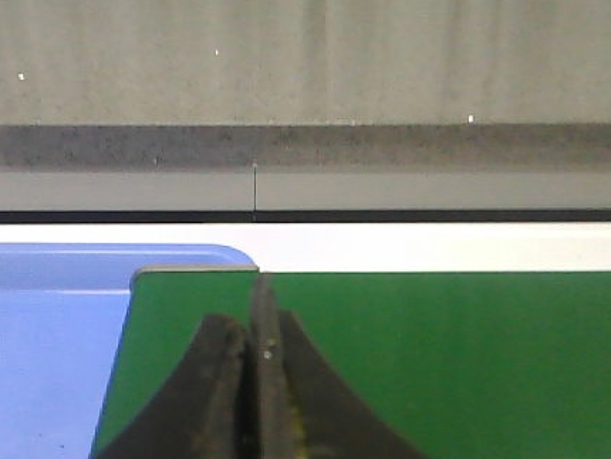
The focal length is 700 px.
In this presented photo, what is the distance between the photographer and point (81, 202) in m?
0.586

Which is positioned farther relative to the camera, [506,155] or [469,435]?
[506,155]

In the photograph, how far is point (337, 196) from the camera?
1.978 ft

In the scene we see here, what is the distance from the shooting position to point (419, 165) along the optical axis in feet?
1.938

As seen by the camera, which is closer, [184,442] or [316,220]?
[184,442]

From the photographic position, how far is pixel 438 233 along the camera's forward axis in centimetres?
60.9

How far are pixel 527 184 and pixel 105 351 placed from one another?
0.373 metres

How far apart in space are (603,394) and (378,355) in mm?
106

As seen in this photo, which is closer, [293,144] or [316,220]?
[293,144]

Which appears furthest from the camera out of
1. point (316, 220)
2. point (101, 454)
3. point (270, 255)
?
point (316, 220)

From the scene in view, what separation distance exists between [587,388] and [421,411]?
0.085m

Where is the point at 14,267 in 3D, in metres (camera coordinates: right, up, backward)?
(-0.210, -0.028, -0.495)

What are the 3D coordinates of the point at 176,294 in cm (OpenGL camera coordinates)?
(-7.4, -3.8, -40.2)

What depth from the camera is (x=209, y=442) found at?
73 millimetres

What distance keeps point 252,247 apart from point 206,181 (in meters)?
0.069

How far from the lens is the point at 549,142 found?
0.584 m

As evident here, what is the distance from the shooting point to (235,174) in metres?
0.582

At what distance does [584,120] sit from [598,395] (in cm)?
29.4

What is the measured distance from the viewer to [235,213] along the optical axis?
0.606 m

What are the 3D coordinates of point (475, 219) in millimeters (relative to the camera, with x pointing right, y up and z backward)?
(148, 9, -633)

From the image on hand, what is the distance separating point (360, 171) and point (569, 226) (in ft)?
0.626

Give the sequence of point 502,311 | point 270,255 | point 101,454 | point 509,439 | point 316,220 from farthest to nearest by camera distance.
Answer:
point 316,220 > point 270,255 > point 502,311 > point 509,439 > point 101,454

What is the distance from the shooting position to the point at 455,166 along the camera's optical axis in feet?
1.949
